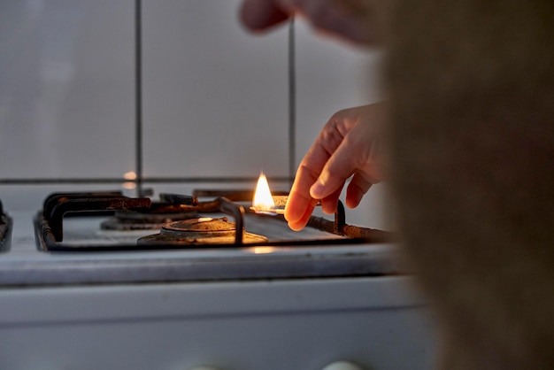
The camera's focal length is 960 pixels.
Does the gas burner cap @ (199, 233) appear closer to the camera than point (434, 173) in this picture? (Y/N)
N
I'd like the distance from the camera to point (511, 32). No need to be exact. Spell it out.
forty-two centimetres
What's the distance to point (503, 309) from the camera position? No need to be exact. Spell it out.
forty-three centimetres
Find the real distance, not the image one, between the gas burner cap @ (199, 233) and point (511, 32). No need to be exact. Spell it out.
thirty-nine centimetres
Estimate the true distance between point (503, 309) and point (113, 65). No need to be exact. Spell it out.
sixty-eight centimetres
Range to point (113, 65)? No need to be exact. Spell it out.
one hundred two centimetres
